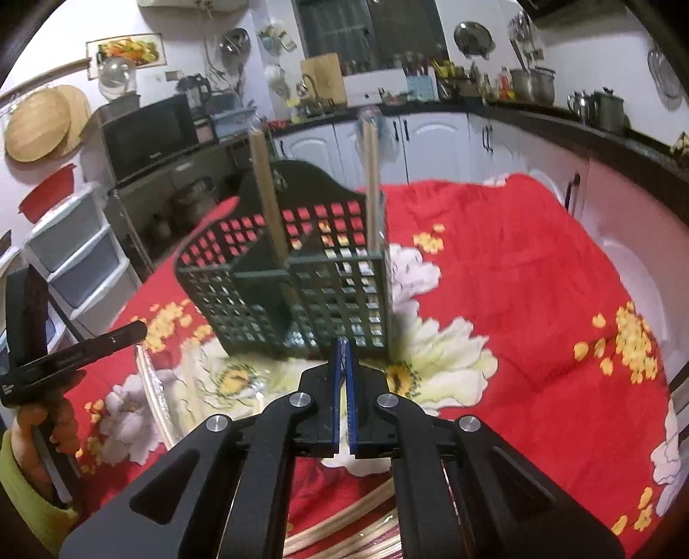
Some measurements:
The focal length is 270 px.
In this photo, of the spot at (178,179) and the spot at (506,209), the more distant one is the spot at (178,179).
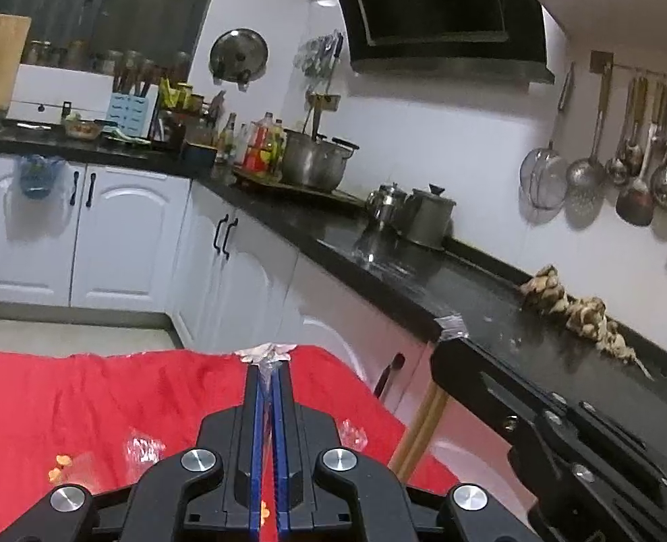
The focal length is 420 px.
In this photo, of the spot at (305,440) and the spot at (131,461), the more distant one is the spot at (131,461).
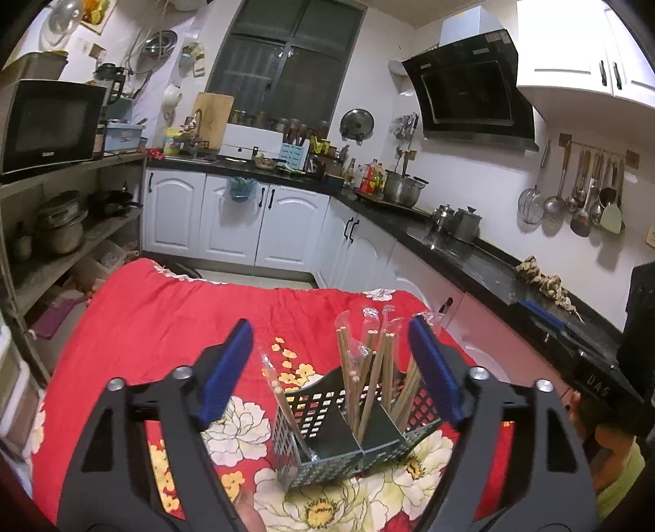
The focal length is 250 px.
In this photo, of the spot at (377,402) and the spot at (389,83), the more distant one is the spot at (389,83).
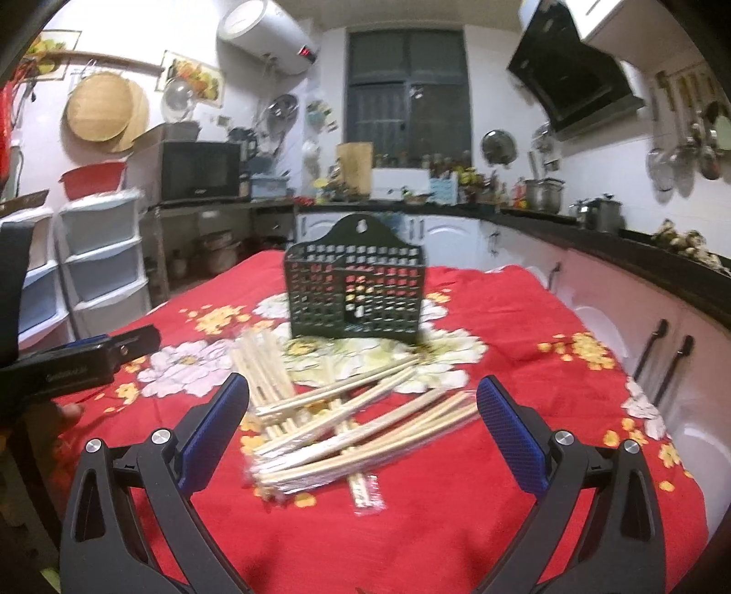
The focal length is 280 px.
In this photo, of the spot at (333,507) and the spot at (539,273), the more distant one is the spot at (539,273).
